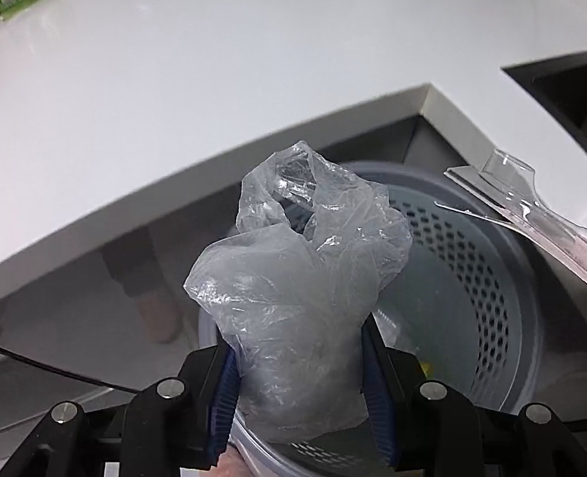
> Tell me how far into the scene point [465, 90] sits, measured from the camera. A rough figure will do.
around 26 cm
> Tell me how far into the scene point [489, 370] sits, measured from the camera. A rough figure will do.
around 28 cm
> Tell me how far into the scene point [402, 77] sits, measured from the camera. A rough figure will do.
around 26 cm
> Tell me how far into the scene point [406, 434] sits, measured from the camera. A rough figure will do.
around 7 cm
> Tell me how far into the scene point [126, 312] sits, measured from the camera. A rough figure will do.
around 37 cm
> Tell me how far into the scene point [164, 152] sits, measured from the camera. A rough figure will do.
around 22 cm
